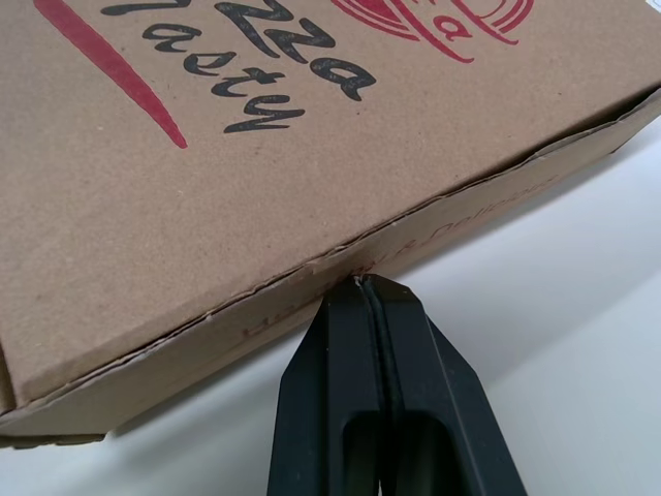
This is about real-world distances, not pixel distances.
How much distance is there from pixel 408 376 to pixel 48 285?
2.35 inches

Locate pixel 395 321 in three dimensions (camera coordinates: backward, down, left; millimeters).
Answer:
(-69, 12, -11)

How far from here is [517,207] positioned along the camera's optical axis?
14.6cm

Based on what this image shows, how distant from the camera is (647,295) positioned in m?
0.136

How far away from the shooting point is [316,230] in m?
0.076

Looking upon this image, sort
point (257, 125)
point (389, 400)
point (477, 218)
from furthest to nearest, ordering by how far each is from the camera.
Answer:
point (477, 218) > point (257, 125) > point (389, 400)

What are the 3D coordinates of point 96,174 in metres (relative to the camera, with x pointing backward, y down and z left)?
(-0.076, -0.014, 0.045)

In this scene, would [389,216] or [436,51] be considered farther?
[436,51]

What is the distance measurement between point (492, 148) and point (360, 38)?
4.4 cm

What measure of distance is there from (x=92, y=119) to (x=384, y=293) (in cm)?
6.8

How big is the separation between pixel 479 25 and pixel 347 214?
0.081 m

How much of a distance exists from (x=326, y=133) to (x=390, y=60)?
30 mm

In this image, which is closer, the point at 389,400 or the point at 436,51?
the point at 389,400

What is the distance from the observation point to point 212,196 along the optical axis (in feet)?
0.251

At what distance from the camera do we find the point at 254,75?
9.2 cm

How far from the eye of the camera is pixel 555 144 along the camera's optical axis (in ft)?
0.322

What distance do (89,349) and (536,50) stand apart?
5.04 inches

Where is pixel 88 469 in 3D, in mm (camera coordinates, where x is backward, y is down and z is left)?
(-99, 55, 60)

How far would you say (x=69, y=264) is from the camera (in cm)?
6.7

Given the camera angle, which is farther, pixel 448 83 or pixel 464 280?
pixel 464 280

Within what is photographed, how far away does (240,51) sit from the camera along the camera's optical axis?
0.095 meters

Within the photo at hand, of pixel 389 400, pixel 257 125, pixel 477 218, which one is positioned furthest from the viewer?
pixel 477 218

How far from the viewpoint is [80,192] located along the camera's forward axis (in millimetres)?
74
